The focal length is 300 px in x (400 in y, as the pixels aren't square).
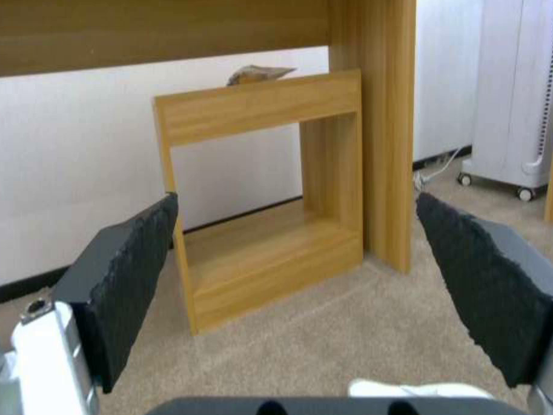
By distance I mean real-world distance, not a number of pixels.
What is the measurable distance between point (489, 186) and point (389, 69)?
37.74 inches

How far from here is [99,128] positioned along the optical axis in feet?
3.544

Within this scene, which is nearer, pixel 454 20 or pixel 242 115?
pixel 242 115

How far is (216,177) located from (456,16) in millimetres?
1580

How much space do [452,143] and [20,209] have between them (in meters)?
2.249

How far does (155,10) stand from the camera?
0.834 meters

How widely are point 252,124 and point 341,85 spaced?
0.926 feet

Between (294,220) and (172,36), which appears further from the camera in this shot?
(294,220)

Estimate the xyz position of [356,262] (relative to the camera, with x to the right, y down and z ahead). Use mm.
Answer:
(275, 142, 1010)

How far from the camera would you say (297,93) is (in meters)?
0.801

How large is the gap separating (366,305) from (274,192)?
0.708 metres

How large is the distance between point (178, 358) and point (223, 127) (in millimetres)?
459

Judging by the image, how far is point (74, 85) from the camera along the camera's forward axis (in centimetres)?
102.5

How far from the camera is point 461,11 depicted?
172.3cm

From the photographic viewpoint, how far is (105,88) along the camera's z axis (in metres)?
1.065

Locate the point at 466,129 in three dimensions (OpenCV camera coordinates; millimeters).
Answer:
(1260, -388, 1929)

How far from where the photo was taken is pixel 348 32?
96.5cm

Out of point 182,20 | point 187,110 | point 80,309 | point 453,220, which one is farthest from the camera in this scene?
point 182,20

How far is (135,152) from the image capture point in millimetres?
1148

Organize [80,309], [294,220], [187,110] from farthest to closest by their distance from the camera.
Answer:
[294,220] > [187,110] > [80,309]

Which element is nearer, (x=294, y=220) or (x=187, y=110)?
(x=187, y=110)

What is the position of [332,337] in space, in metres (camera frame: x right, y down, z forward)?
(0.142, 0.249, 0.751)

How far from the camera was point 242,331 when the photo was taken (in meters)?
0.812
